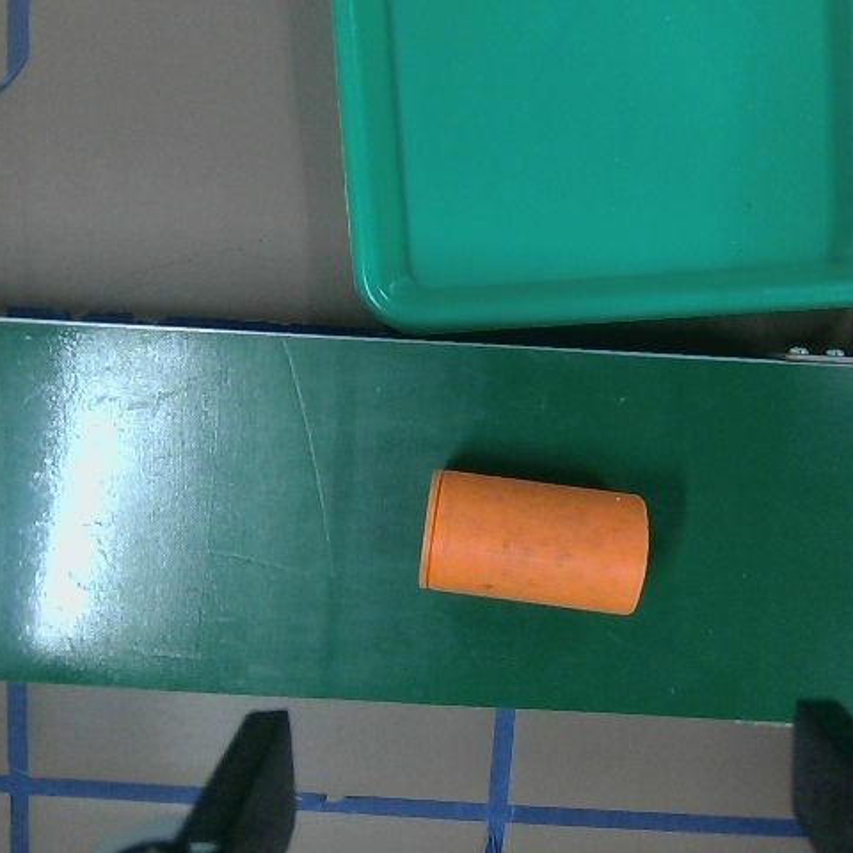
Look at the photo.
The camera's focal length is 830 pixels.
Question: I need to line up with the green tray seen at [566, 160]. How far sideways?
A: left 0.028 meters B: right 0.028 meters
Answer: B

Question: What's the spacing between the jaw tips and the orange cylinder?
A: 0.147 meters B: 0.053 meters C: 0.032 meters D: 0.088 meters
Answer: A

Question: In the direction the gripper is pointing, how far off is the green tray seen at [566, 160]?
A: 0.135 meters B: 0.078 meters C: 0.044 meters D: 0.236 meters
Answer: D

